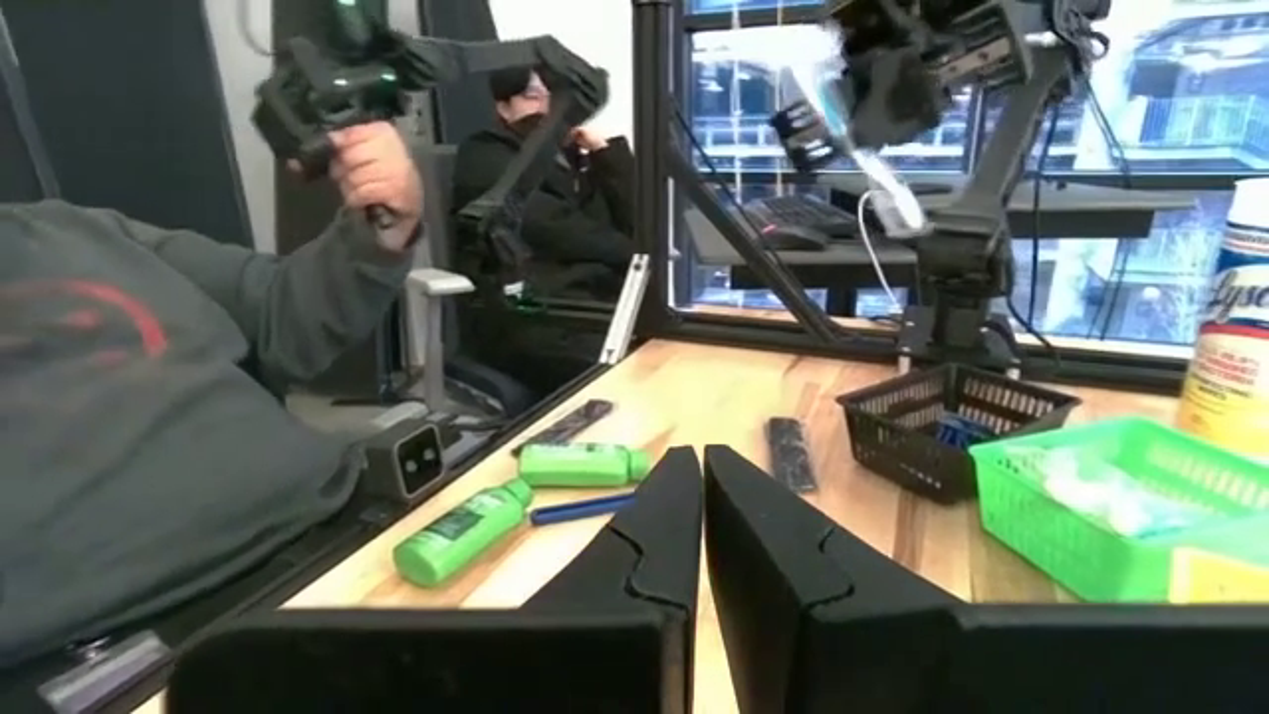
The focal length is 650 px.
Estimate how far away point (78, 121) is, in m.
1.811
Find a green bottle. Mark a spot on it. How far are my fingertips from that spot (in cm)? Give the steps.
Where the fingertips would meet: at (709, 468), depth ≈ 10.9 cm
Green bottle: at (433, 554), depth ≈ 36.7 cm
Ahead = object depth - fingertip depth = 36.7 - 10.9 = 25.8 cm
Right of the fingertips ≈ -13.2 cm
Down from the fingertips ≈ 9.3 cm
Distance = sqrt(ahead^2 + right^2 + down^2) = sqrt(25.8^2 + (-13.2)^2 + 9.3^2) = 30.4 cm
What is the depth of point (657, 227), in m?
0.795
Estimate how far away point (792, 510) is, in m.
0.079
